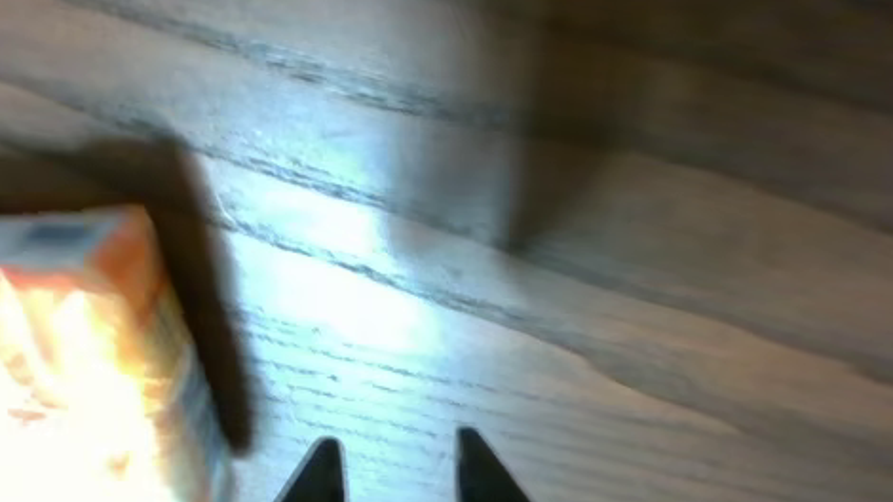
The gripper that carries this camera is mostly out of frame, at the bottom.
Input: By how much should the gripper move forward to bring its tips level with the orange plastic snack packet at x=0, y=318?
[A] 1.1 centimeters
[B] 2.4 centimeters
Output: A
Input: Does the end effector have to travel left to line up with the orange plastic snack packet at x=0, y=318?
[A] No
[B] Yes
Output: B
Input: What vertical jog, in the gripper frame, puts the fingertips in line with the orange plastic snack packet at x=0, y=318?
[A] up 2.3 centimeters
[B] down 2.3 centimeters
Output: A
